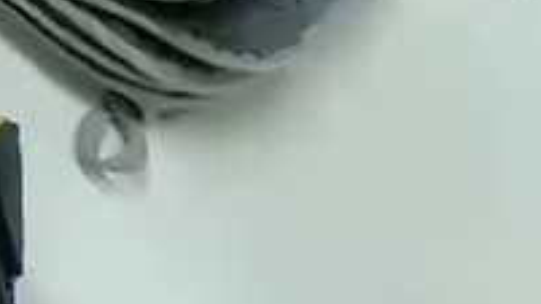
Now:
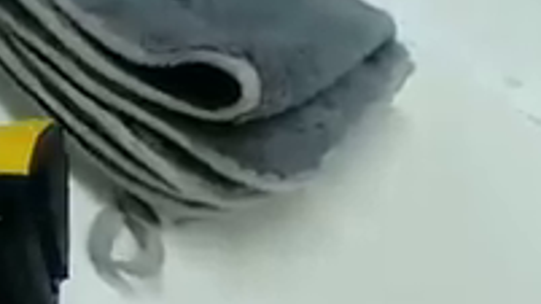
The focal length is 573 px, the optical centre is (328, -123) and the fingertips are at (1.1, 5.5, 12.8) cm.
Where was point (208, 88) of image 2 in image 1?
out of view
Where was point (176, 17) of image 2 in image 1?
out of view
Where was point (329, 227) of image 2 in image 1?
[316, 107]
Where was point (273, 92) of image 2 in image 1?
out of view
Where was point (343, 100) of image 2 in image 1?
out of view
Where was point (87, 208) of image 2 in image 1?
[73, 111]
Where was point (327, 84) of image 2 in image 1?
out of view
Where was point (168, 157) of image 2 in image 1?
[145, 48]
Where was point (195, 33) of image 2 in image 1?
out of view
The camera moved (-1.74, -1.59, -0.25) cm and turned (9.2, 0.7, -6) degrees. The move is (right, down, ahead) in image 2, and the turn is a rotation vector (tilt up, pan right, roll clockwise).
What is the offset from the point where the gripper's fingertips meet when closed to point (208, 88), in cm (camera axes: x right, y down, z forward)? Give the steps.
In image 1: out of view, so can't triangulate
Depth: about 17.7 cm
Right of the camera: about -4.0 cm
Down from the camera: about 7.0 cm
From the fingertips = (right, down, depth) - fingertips = (-4.0, 7.0, 17.7) - (1.1, 5.5, 12.8) = (-5.1, 1.5, 4.9) cm
Would closing now pinch that exact spot? no
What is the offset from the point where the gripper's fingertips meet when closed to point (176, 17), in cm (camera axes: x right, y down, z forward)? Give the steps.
In image 1: out of view, so can't triangulate
Depth: about 22.0 cm
Right of the camera: about -6.1 cm
Down from the camera: about 5.6 cm
From the fingertips = (right, down, depth) - fingertips = (-6.1, 5.6, 22.0) - (1.1, 5.5, 12.8) = (-7.2, 0.1, 9.2) cm
Would closing now pinch that exact spot? no
